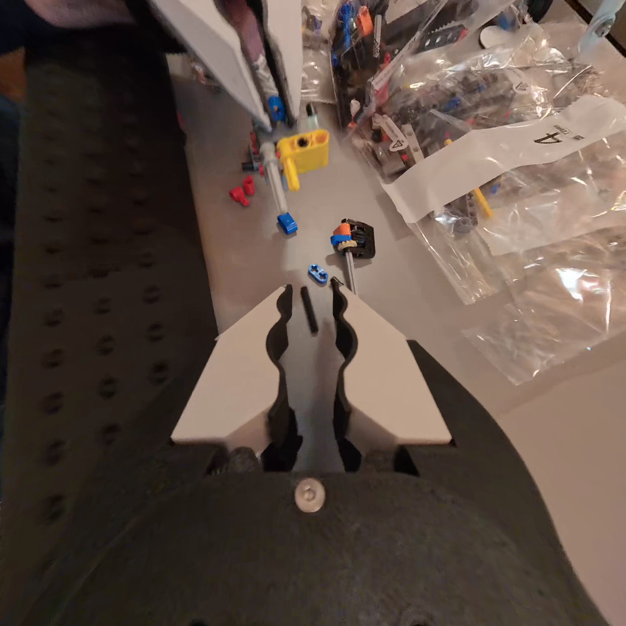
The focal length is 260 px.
Q: Judging from the image, how far is the spot at pixel x=230, y=209 from the spot at pixel x=31, y=475 in cm?
A: I'd say 17.5 centimeters.
Q: What's the length of the vector from the spot at pixel x=124, y=353 to the spot at pixel x=308, y=442 in cm?
A: About 10.6 centimeters, straight-line.
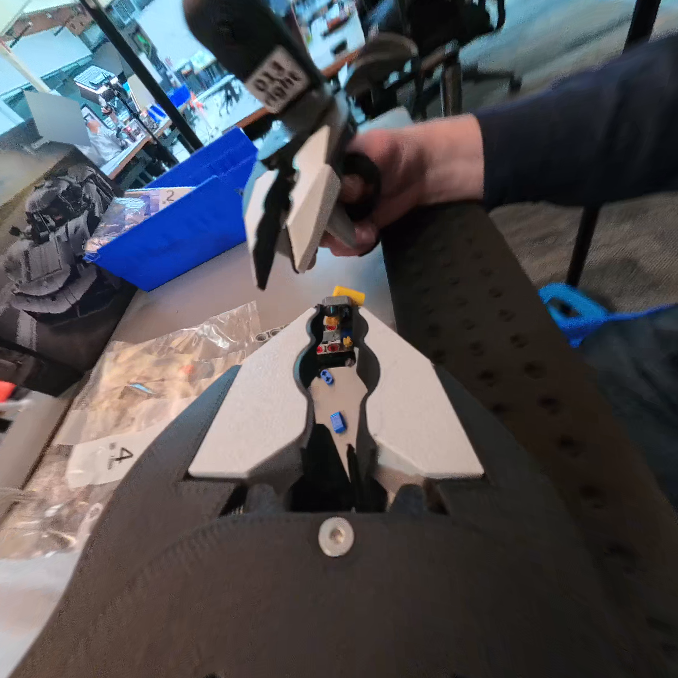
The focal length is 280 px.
Q: Judging from the image, how far is the spot at pixel x=658, y=580 from the spot at pixel x=381, y=289 in cm?
A: I'd say 23.6 centimeters.
Q: What's the length of the vector from the spot at pixel x=23, y=575 to the spot at pixel x=283, y=454 in cm?
A: About 19.4 centimeters, straight-line.
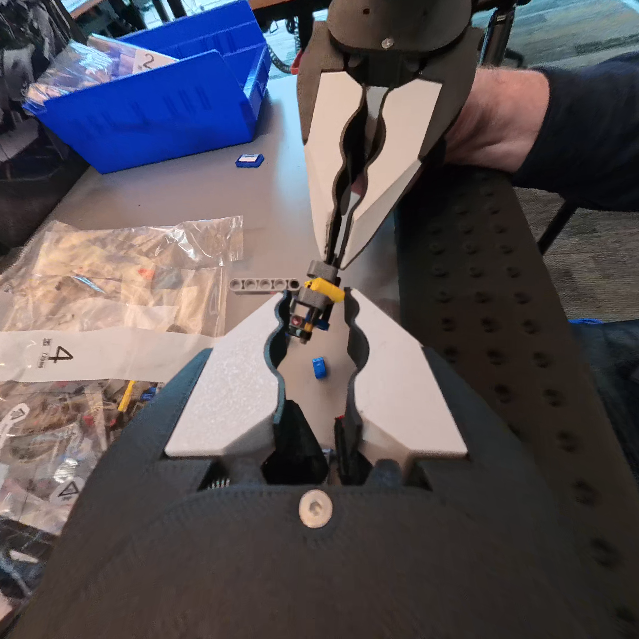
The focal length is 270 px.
Q: Judging from the image, how far is the spot at pixel x=420, y=356 from the spot at pixel x=585, y=45 in cm?
A: I'd say 279.5 centimeters.
Q: What's the length of the vector from the spot at pixel x=121, y=145 to the spot at pixel x=304, y=429 in cm?
A: About 48.2 centimeters, straight-line.
